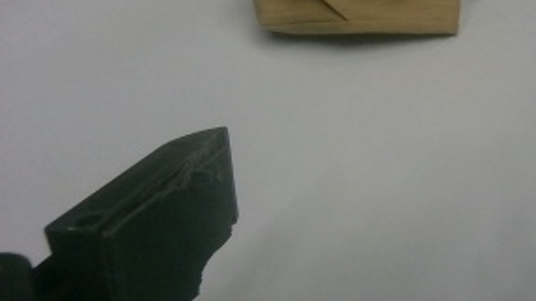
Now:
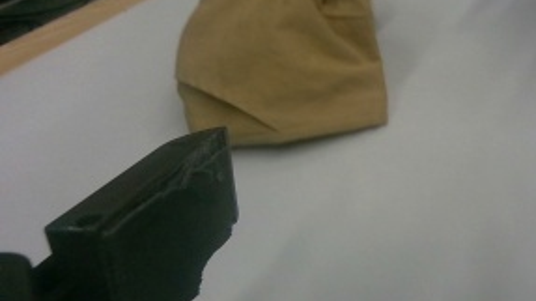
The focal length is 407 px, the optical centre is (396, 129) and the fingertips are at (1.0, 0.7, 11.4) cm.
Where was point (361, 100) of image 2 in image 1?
[434, 5]
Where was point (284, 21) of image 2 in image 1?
out of view
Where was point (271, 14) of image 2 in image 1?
out of view
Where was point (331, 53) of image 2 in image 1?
out of view
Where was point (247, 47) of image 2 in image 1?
out of view
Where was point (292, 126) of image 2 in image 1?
[363, 18]
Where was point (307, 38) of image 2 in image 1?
out of view
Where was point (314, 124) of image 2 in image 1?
[386, 20]
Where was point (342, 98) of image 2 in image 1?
out of view
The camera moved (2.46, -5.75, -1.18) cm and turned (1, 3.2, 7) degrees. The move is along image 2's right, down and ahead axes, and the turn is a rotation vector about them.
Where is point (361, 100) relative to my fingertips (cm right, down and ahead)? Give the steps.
Match in image 1: (434, 5)
Lens distortion: small
With the camera's turn undone = (434, 5) rotated by (-1, -3.2, -7) degrees = (396, 11)
Shift in y = 11 - 100 = -89 px
Pixels from centre = 11 - 129 = -118 px
Depth = (focal length · move down - pixels from centre · move ahead) / shift = (407 · (-5.75) - (-118) · (-1.18)) / (-89) = (-2340.25 - 139.24) / (-89) = -2479.49 / (-89) = 27.9 cm
Right of the camera = (x - centre x) · depth / focal length = (361 - 396) · 27.9 / 407 = -2.4 cm
Down from the camera = (y - centre y) · depth / focal length = (100 - 129) · 27.9 / 407 = -2.0 cm
Offset = (right, down, depth) - fingertips = (-2.4, -2.0, 27.9) - (1.0, 0.7, 11.4) = (-3.4, -2.7, 16.5) cm
Between the fingers? no
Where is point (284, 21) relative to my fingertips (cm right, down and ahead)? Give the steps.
Match in image 1: out of view, so can't triangulate
Depth by eye ≈ 26.2 cm
Right of the camera = (x - centre x) · depth / focal length = (284 - 396) · 26.2 / 407 = -7.2 cm
Down from the camera = (y - centre y) · depth / focal length = (21 - 129) · 26.2 / 407 = -7.0 cm
Offset = (right, down, depth) - fingertips = (-7.2, -7.0, 26.2) - (1.0, 0.7, 11.4) = (-8.2, -7.7, 14.8) cm
Between the fingers? no
